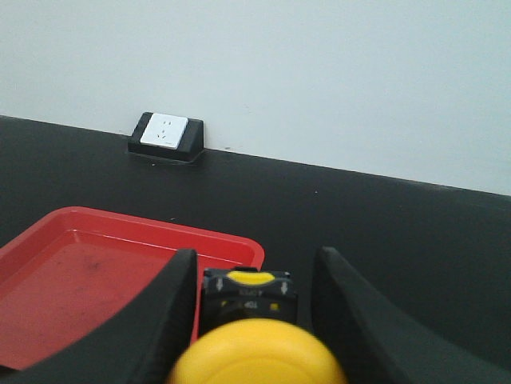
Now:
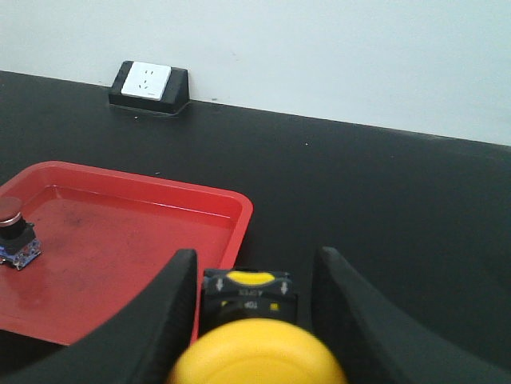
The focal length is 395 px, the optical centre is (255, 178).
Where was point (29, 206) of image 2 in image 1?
[50, 250]
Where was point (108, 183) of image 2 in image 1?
[126, 228]
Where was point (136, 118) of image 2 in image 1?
[153, 165]
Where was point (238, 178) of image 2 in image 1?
[250, 224]
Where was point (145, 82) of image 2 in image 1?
[163, 131]
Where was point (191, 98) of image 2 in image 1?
[205, 146]
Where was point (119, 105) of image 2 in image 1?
[137, 153]
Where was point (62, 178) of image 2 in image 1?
[82, 222]
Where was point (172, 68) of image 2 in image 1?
[189, 119]
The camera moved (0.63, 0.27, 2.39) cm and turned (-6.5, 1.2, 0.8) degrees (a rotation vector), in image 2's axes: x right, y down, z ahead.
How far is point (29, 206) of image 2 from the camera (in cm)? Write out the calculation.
Same point in image 1: (50, 250)
Lens distortion: small
Corrected for the turn = (50, 250) rotated by (6.5, -1.2, -0.8) degrees = (43, 208)
Shift in x = 43 − 29 = 14 px
Pixels from centre = 43 − 255 = -212 px
Depth = (focal length × move right − pixels from centre × move ahead) / shift = (395 × 0.63 − (-212) × 2.39) / 14 = (248.85 − (-506.68)) / 14 = 755.53 / 14 = 54.0 cm
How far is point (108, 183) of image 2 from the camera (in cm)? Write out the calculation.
Same point in image 1: (126, 228)
Lens distortion: small
Corrected for the turn = (126, 228) rotated by (6.5, -1.2, -0.8) degrees = (118, 185)
Shift in x = 118 − 108 = 10 px
Pixels from centre = 118 − 255 = -137 px
Depth = (focal length × move right − pixels from centre × move ahead) / shift = (395 × 0.63 − (-137) × 2.39) / 10 = (248.85 − (-327.43)) / 10 = 576.28 / 10 = 57.6 cm
